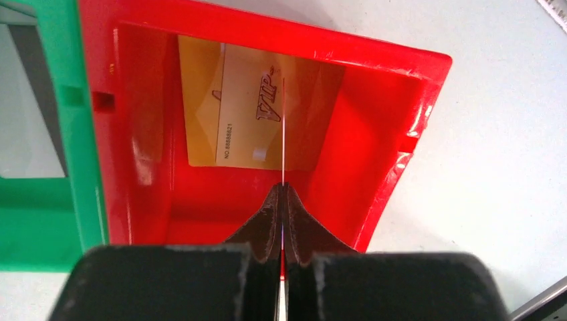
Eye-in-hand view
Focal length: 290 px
When the gold-tan card at (231, 114) and the green plastic bin at (83, 154) are compared by distance to the camera, the closer is the green plastic bin.
The spot at pixel (151, 230) is at a depth of 0.159 m.
Out of the open red plastic bin at (394, 100) and the spot at pixel (17, 114), the one further from the camera is the spot at pixel (17, 114).
